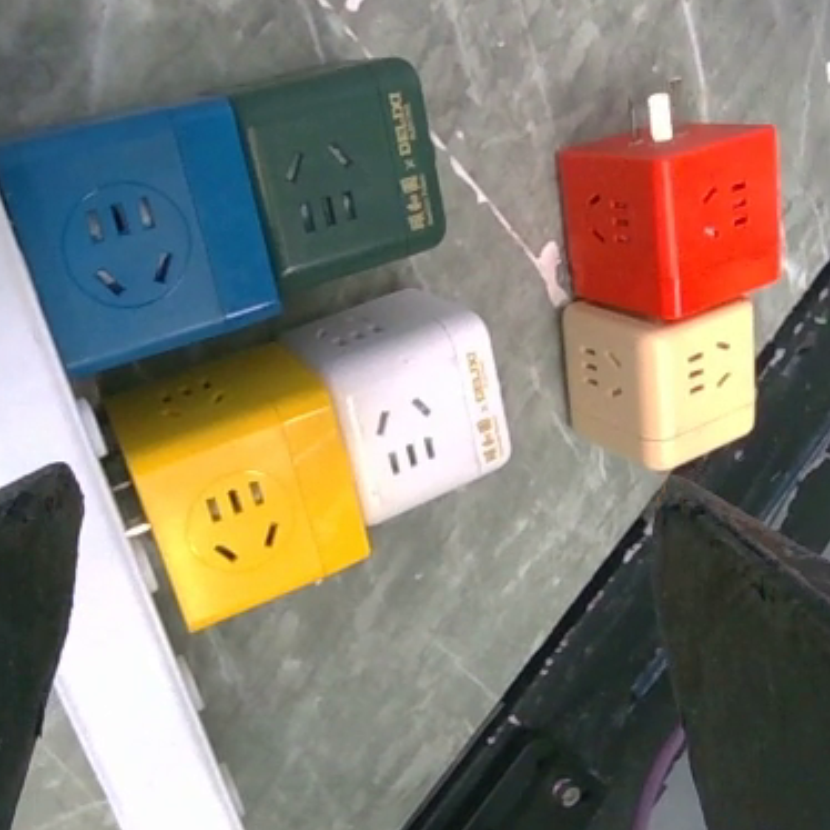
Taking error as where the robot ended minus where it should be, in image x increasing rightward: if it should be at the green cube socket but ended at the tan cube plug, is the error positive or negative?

Positive.

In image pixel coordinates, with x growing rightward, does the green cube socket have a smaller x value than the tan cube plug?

Yes.

